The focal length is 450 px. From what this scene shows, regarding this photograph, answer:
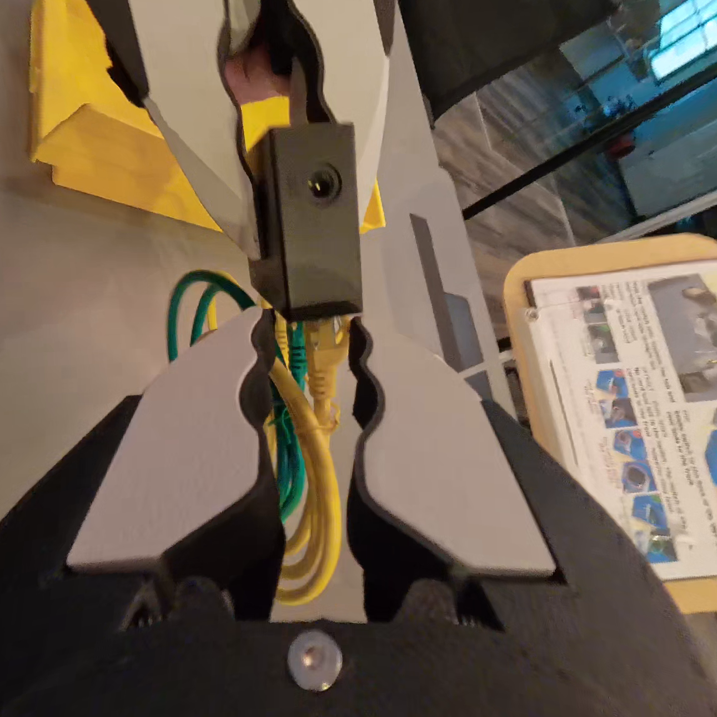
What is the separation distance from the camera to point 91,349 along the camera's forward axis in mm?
307

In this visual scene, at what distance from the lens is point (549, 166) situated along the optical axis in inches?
72.73

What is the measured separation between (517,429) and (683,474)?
440 millimetres

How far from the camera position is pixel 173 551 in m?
0.061

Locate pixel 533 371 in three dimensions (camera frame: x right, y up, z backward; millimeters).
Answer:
(161, -12, -447)

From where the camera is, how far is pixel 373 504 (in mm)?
72

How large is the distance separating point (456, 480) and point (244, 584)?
0.280 m

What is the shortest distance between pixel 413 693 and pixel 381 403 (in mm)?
52

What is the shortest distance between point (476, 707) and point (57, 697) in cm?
4.3

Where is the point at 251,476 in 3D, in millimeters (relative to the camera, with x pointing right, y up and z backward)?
(-18, -20, -73)

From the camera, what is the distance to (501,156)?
3476 millimetres

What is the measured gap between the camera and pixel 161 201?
0.357m

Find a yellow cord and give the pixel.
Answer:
(321, 483)

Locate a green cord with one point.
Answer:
(290, 471)

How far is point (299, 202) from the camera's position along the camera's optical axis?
0.128m

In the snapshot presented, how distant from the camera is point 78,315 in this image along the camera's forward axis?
30.6 cm

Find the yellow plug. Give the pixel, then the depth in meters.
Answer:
(326, 353), 0.147 meters
